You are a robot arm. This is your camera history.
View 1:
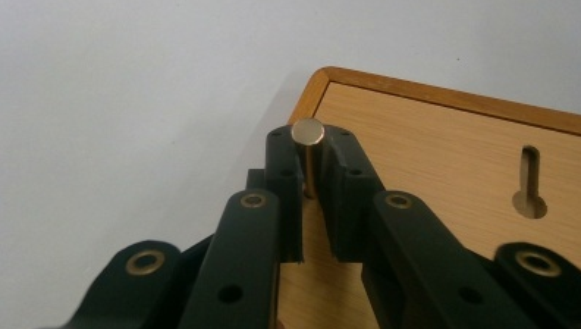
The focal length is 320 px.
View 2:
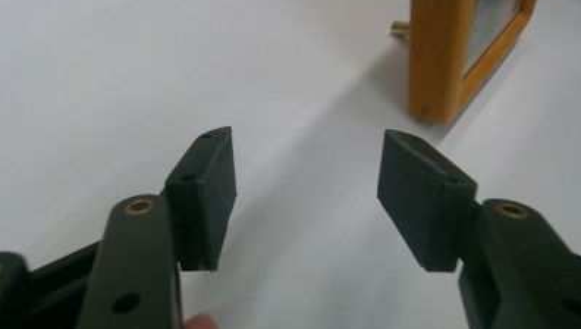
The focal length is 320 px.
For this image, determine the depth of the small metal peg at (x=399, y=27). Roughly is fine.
0.20 metres
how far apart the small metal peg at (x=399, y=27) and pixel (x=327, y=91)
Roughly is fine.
0.08 metres
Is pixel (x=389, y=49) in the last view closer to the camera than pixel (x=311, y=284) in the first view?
no
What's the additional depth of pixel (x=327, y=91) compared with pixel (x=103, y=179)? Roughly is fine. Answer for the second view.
0.04 metres
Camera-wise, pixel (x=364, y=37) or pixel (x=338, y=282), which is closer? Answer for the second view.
pixel (x=338, y=282)
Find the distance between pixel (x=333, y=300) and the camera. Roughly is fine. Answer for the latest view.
0.12 metres
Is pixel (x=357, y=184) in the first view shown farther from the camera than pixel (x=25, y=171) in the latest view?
no
